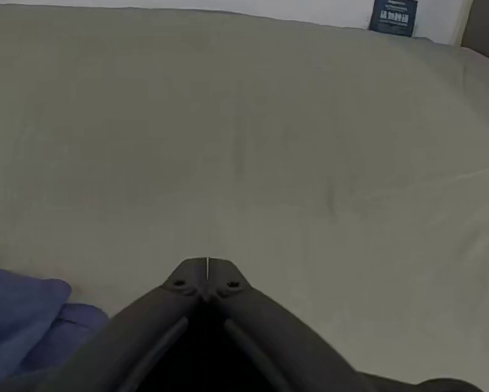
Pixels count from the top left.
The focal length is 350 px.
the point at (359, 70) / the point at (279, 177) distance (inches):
17
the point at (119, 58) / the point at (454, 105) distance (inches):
28
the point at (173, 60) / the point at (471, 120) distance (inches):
24
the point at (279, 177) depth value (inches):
17
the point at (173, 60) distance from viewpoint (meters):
0.64
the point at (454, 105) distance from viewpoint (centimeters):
64
